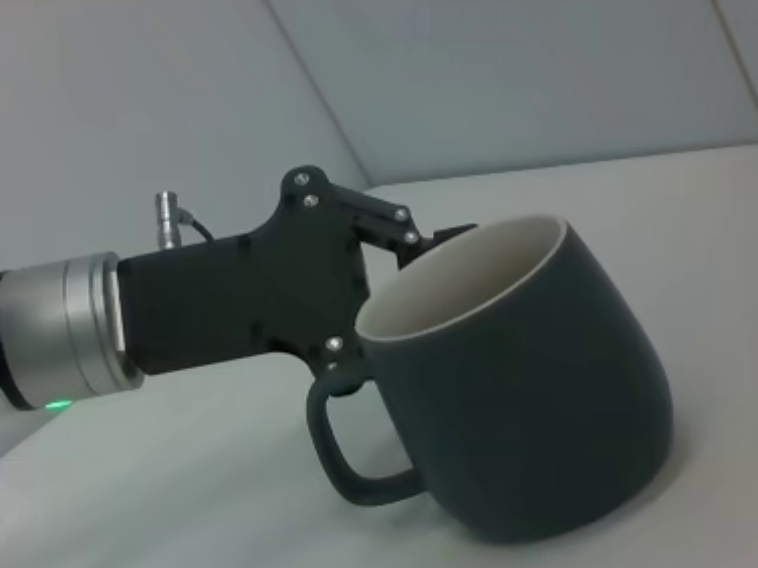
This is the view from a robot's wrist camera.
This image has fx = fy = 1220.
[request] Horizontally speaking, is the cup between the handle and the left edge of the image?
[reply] no
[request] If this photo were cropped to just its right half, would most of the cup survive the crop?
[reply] yes
